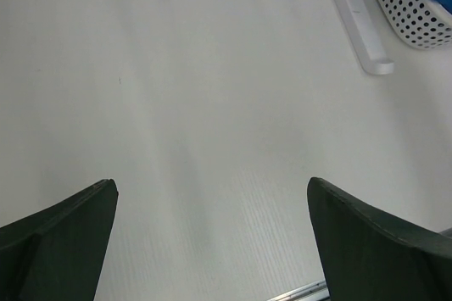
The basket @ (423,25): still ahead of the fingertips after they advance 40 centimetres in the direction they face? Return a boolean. False
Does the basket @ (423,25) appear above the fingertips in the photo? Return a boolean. True
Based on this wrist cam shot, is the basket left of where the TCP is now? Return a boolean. False
